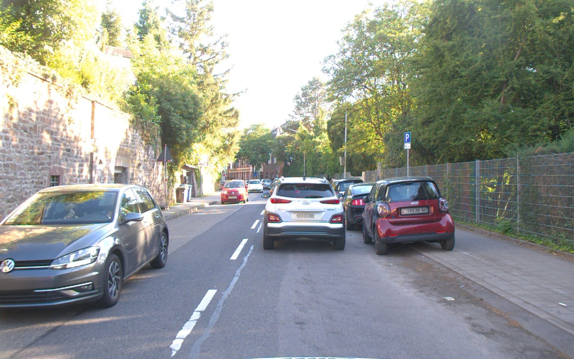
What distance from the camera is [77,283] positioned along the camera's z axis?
539 cm

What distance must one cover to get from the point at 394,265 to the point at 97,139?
10.8 meters

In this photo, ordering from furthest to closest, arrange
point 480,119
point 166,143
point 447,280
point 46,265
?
point 166,143, point 480,119, point 447,280, point 46,265

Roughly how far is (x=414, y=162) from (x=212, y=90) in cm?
3470

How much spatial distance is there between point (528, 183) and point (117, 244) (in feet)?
30.2

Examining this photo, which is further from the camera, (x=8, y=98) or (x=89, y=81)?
(x=89, y=81)

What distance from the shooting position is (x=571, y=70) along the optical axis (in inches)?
525

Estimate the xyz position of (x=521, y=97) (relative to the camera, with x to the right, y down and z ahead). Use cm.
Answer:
(769, -255, 1591)

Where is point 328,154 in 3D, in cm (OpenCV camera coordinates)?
(463, -266, 5371)

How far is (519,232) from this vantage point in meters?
11.4

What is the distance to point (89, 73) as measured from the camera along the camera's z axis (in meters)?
16.4

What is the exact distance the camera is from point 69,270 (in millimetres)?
5332

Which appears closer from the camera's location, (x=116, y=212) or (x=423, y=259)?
(x=116, y=212)

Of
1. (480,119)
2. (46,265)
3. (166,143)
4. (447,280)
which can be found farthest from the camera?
(166,143)

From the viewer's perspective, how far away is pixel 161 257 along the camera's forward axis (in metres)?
8.40

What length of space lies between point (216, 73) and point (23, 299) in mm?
45548

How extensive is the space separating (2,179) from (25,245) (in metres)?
6.05

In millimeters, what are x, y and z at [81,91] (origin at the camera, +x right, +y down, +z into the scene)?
(-6574, -2691, 15632)

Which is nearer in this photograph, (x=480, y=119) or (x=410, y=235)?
(x=410, y=235)

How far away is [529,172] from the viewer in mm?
10968

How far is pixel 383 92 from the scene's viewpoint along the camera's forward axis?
2808 cm

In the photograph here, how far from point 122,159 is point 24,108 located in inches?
283

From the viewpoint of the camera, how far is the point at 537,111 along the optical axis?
13782mm
